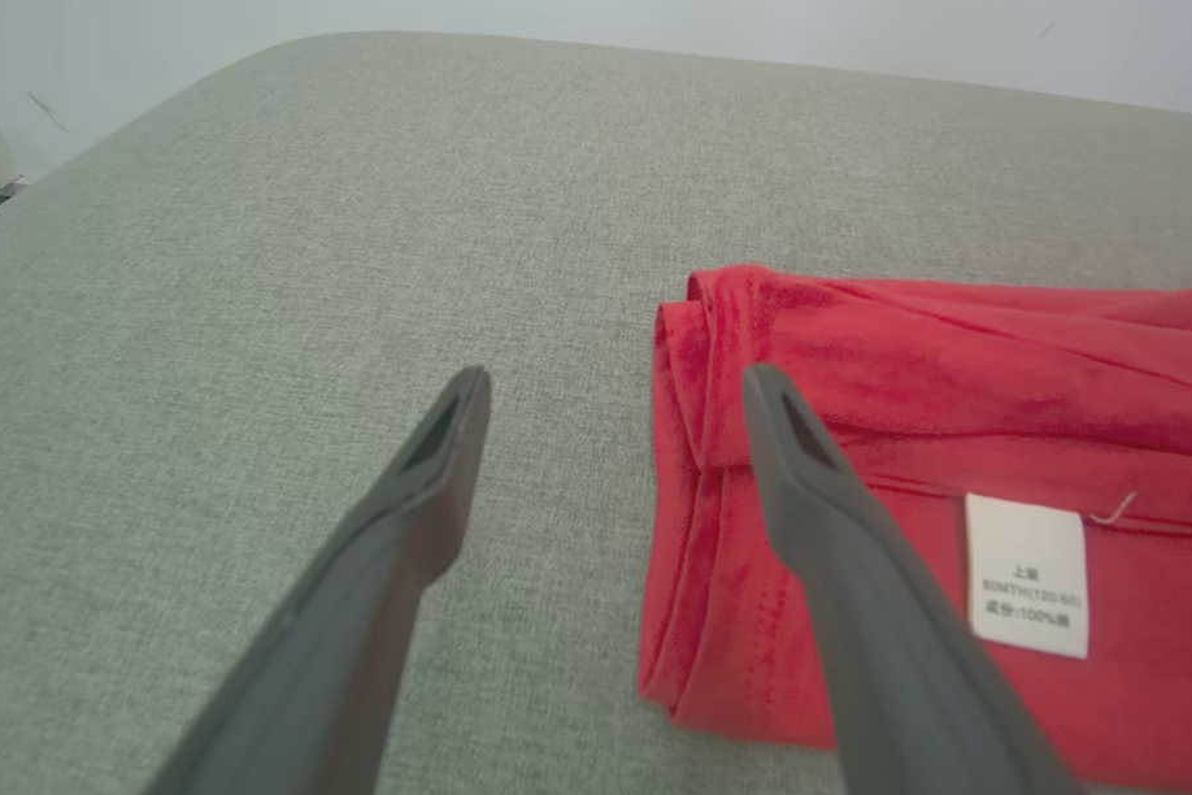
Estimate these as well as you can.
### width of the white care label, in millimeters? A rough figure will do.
28 millimetres or so.

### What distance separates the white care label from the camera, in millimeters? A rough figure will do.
Roughly 144 millimetres from the viewpoint.

